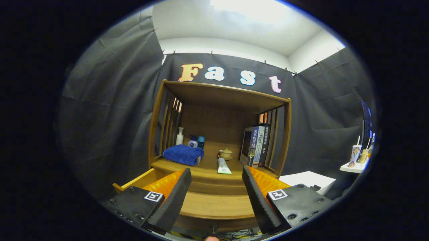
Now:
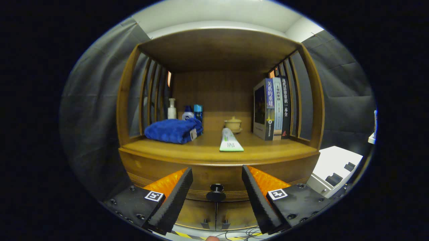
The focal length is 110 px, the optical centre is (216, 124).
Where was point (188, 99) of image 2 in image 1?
[193, 128]
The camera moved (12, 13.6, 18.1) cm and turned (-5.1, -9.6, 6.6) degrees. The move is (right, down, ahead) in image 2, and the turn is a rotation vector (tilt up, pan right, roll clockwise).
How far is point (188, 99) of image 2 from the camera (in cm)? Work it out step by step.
Same point in image 1: (193, 128)
Lens distortion: too large to triangulate
Estimated depth ~ 56.7 cm
